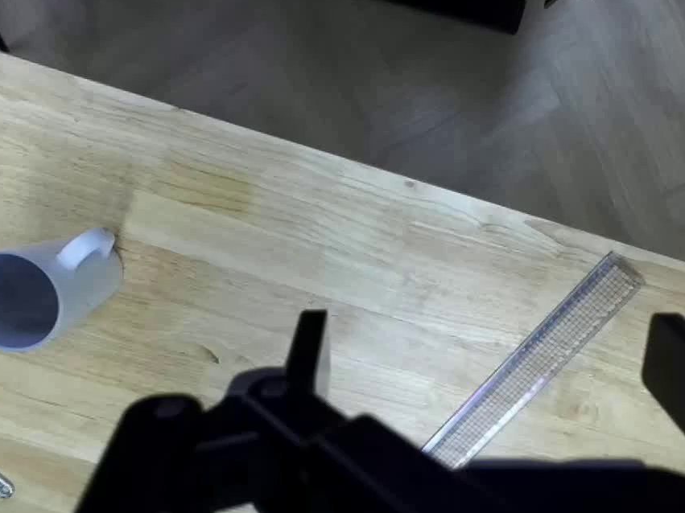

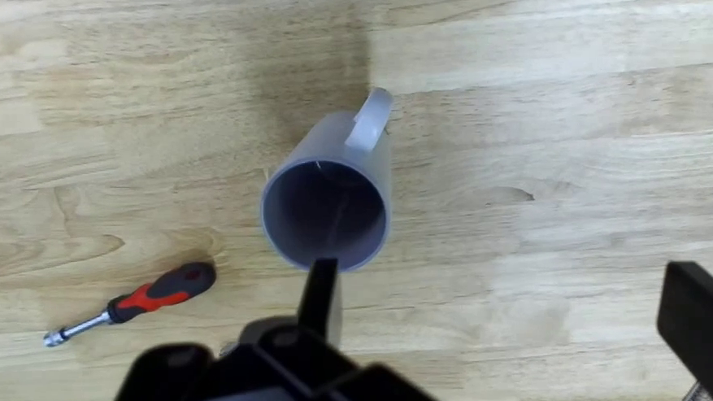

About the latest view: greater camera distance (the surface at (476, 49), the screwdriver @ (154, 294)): The screwdriver @ (154, 294).
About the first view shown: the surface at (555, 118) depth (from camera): 134.5 cm.
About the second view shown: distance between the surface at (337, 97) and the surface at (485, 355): 28.5 cm.
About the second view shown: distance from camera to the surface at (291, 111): 48.6 cm.
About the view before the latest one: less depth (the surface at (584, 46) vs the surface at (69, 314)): The surface at (69, 314).
